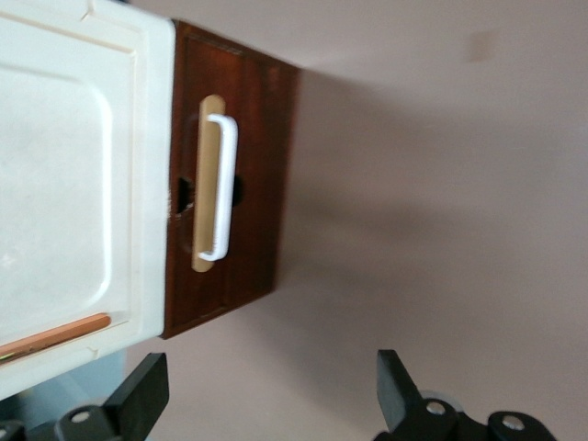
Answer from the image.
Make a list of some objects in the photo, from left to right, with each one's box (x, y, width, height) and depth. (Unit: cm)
- white plastic tray: [0, 0, 175, 400]; 29.1 cm
- orange wooden stick: [0, 313, 111, 52]; 30.8 cm

